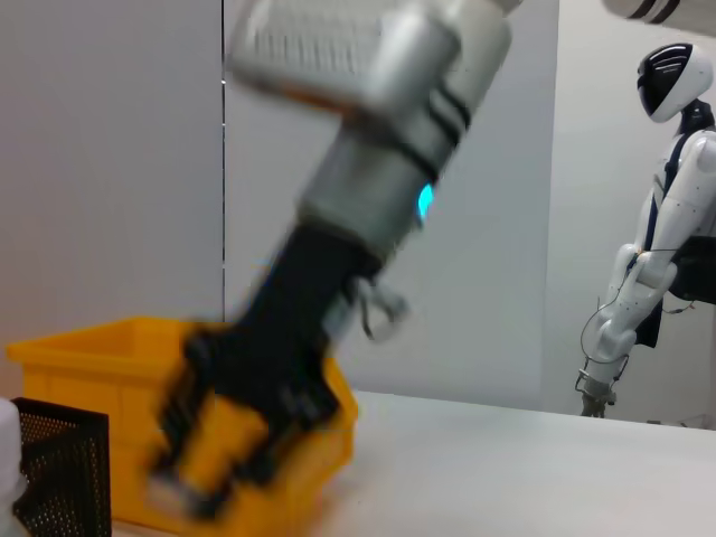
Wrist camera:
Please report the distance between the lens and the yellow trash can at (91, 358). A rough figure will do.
46 cm
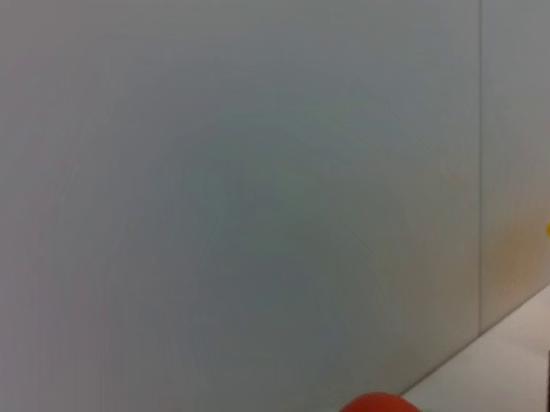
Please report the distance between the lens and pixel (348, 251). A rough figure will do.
35 cm
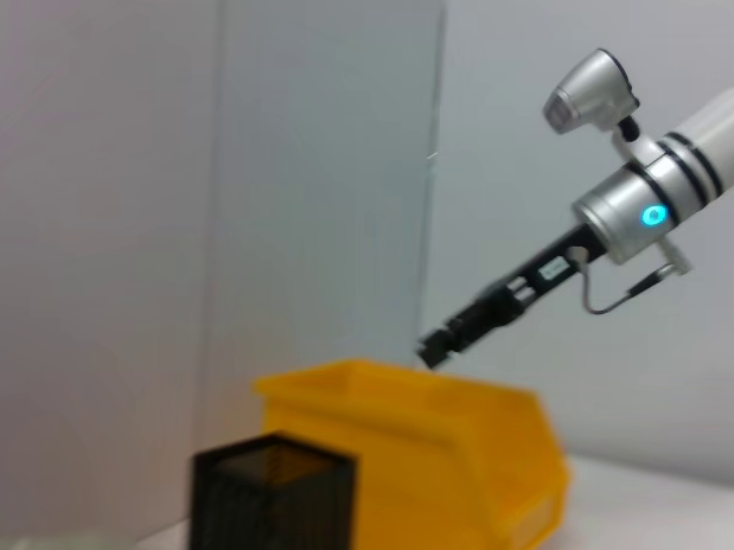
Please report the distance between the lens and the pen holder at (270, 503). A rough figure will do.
38 cm
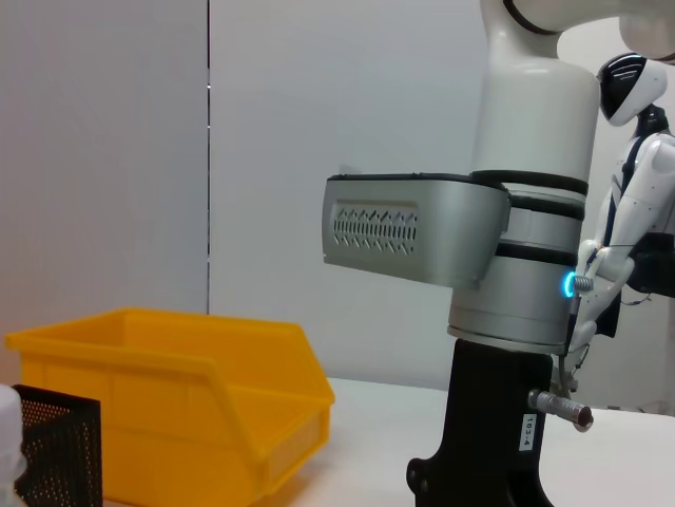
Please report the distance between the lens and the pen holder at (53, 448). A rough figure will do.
34 cm
